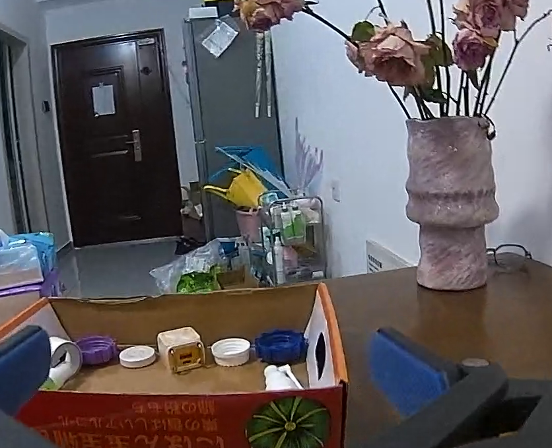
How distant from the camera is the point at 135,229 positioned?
4.886 m

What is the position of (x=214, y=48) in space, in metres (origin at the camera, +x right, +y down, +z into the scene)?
(-0.386, -1.151, 3.066)

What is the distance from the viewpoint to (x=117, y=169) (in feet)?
15.611

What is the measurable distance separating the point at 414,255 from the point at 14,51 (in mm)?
3867

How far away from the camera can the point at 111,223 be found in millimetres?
4825

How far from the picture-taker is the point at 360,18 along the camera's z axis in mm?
1469

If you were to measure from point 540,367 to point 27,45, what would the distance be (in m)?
4.525

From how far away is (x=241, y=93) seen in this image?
10.315ft

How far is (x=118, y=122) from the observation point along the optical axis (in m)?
4.695

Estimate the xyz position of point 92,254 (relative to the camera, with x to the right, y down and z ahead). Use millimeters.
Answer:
(-1801, 306, 4603)

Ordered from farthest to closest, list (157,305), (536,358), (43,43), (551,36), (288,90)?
(43,43) → (288,90) → (551,36) → (157,305) → (536,358)

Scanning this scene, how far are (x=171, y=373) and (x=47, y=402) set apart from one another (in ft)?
0.613

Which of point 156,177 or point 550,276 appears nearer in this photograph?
point 550,276

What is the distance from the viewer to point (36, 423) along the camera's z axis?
1.055 feet

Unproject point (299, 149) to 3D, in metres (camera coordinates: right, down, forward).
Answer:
(0.131, -0.405, 2.669)

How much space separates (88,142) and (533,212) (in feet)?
15.113

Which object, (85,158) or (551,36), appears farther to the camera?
(85,158)

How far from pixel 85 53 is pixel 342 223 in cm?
374.5

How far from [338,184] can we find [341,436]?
1.744 meters

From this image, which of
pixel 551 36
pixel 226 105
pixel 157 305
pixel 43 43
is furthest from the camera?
pixel 43 43

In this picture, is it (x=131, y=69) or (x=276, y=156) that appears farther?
(x=131, y=69)

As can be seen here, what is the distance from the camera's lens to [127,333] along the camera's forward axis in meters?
0.544

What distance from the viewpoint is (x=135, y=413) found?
31.6cm
